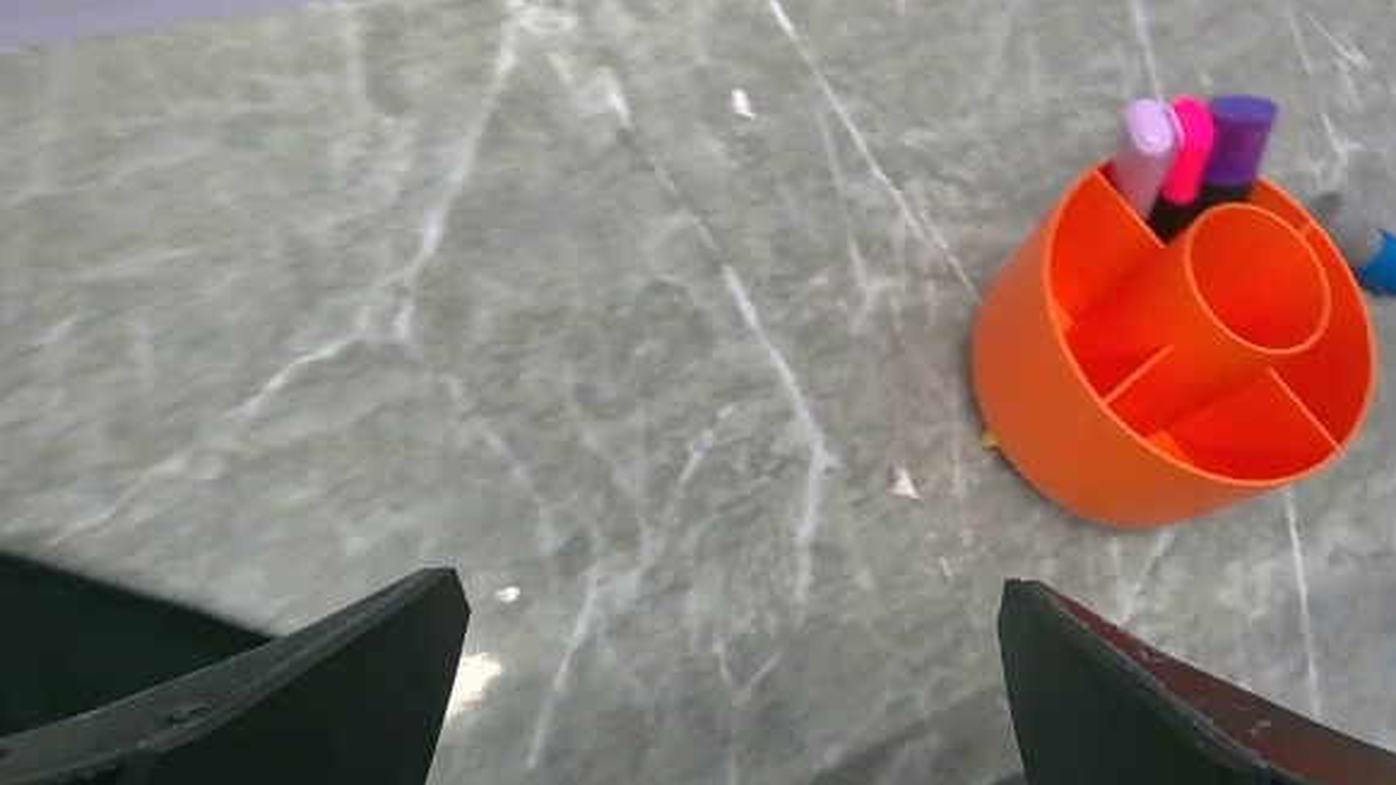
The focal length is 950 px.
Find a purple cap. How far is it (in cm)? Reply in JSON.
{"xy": [1243, 116], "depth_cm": 36.1}
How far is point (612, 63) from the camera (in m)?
0.436
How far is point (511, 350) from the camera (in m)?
0.393
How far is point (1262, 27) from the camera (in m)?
0.553
